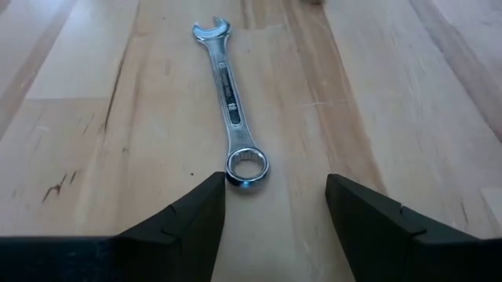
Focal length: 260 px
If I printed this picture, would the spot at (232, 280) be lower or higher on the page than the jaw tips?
lower
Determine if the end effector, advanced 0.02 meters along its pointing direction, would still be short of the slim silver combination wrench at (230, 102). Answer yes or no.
yes
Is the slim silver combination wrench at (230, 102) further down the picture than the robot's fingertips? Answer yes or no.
no
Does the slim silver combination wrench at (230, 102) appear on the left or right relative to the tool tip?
left
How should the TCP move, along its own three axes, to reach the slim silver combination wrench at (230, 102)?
left: 0.023 meters / up: 0.029 meters / forward: 0.034 meters
